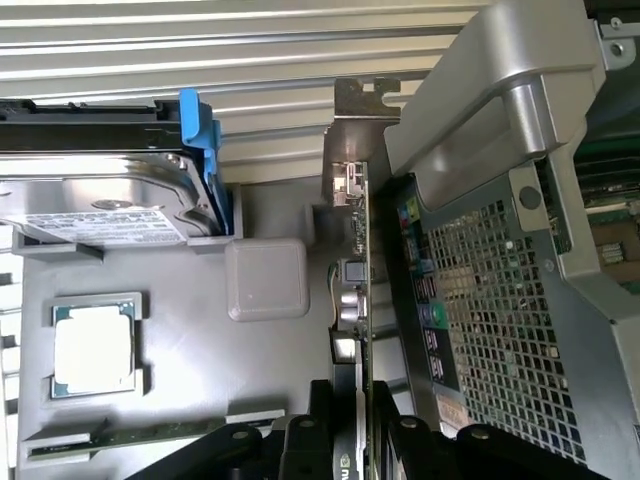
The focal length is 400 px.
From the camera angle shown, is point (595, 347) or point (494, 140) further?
point (494, 140)

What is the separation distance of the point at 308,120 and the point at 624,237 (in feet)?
0.866

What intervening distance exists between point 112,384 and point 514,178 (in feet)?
0.804

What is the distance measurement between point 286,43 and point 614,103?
0.233 metres

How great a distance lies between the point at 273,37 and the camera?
309 millimetres

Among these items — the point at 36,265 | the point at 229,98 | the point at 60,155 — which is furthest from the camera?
the point at 229,98

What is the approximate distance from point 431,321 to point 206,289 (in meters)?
0.150

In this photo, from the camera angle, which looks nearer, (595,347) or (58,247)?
(595,347)

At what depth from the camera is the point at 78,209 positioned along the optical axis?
160 millimetres

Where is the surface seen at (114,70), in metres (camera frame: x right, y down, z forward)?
(-0.151, -0.128, 0.287)

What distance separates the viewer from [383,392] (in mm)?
128

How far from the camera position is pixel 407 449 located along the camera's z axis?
0.298 feet

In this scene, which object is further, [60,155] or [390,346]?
[390,346]

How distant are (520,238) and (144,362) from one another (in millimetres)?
229

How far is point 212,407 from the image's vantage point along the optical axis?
0.253 meters

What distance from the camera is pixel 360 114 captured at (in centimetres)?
11.8

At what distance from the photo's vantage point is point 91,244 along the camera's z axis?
233mm

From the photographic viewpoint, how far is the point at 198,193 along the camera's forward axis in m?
0.162

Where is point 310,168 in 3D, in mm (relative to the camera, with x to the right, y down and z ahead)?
(-7, -57, 296)

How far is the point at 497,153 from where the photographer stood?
163 mm

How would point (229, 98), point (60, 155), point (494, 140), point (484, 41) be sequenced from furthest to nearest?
point (229, 98) > point (494, 140) > point (484, 41) > point (60, 155)

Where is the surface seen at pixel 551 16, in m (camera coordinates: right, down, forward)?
(0.083, -0.082, 0.139)

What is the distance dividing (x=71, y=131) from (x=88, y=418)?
19.6 centimetres
